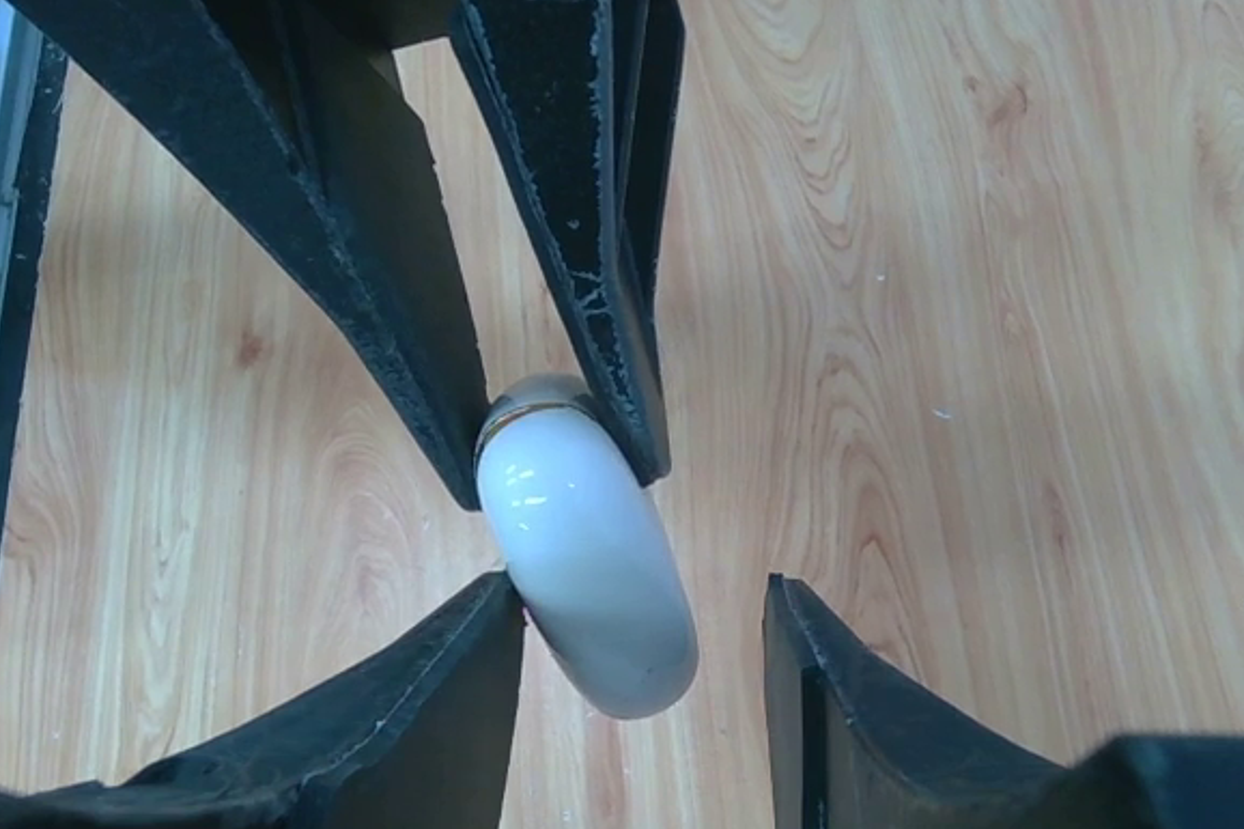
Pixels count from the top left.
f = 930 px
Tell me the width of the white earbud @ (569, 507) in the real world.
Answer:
2.2 cm
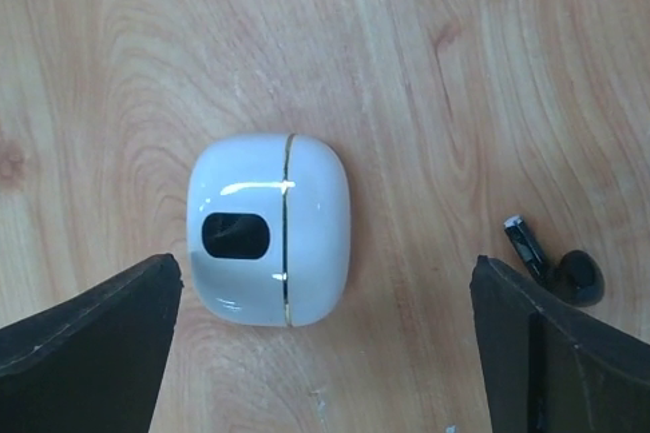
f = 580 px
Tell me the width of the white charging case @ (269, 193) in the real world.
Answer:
4.3 cm
